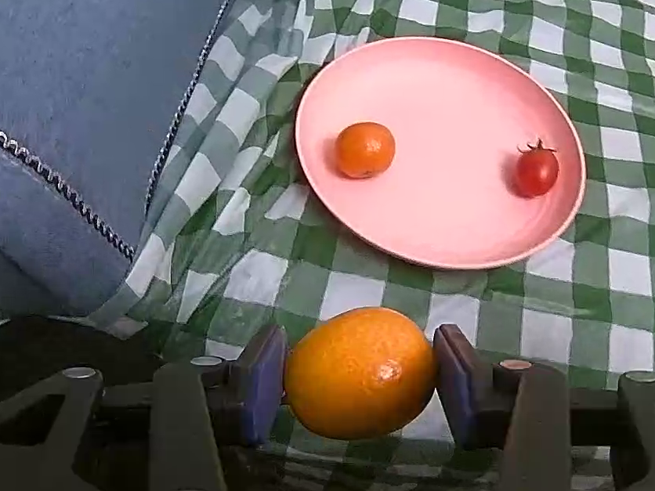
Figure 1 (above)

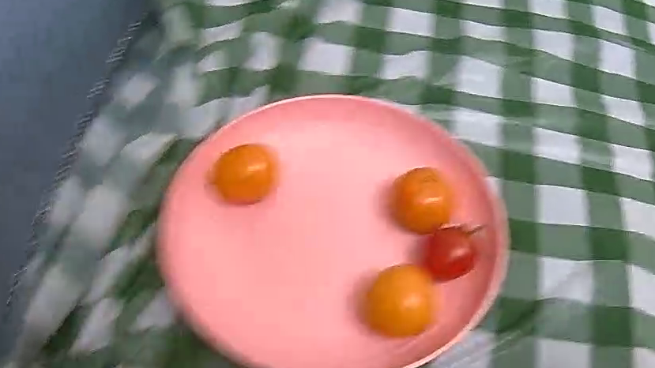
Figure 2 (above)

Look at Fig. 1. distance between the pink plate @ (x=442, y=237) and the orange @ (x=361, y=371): 245 mm
